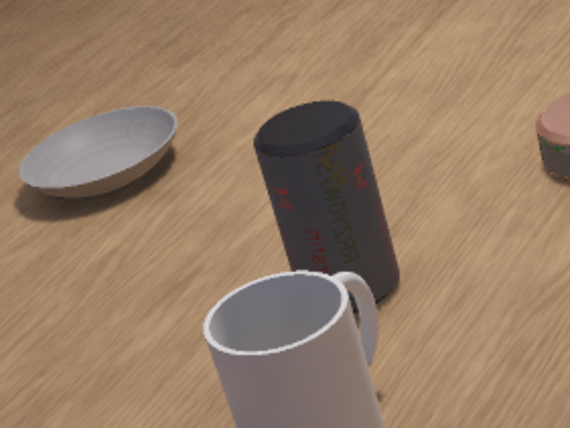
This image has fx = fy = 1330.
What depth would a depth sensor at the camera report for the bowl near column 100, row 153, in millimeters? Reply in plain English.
Close to 1180 mm.
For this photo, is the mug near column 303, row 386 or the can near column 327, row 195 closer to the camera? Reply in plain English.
Pretty sure it's the mug.
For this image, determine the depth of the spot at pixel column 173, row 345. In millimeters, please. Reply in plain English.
Roughly 874 mm from the viewpoint.
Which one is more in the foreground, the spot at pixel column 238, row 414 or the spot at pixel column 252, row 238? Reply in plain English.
the spot at pixel column 238, row 414
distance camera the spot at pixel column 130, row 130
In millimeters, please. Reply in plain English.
Approximately 1184 mm.
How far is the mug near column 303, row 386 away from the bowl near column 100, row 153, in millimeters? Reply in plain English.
555 mm
